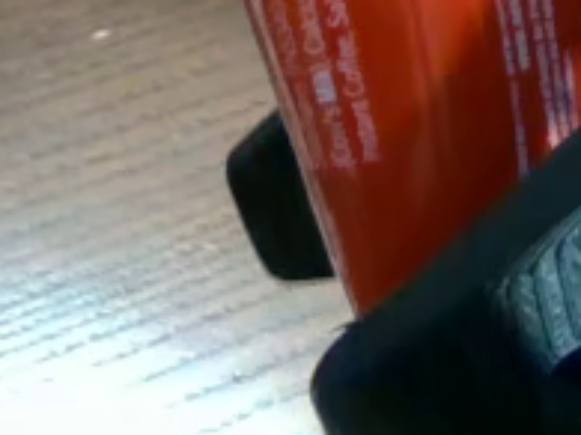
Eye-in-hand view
> What's the distance between the spot at <123, 302> and the spot at <576, 99>? I need it in centimetres.
16.2 centimeters
> What depth does the camera see the spot at <123, 302> at? I need it in centimetres.
22.5 centimeters
> Please give distance of the spot at <287, 353> from the spot at <394, 37>. I need it in centimetres.
17.3 centimeters
> The spot at <287, 353> — depth? I need it in centimetres.
23.7 centimeters
> depth of the spot at <409, 34>
I need it in centimetres.
7.1 centimeters
> dist the spot at <156, 260> to the spot at <34, 132>? I need it in centimetres.
3.7 centimeters
